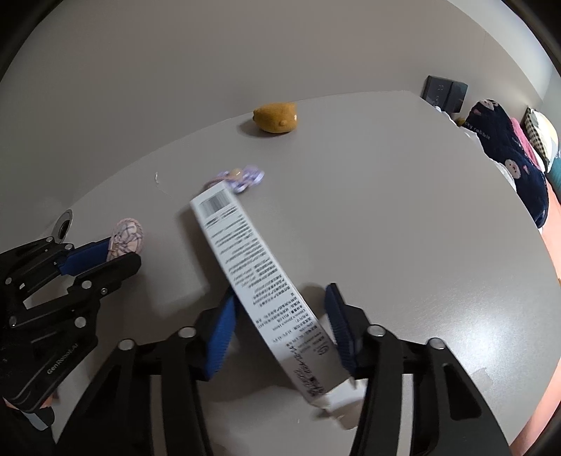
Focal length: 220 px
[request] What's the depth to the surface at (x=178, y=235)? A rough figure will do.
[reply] 15 cm
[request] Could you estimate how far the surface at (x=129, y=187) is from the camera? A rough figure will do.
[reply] 19 cm
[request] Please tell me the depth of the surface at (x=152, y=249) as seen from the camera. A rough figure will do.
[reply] 15 cm
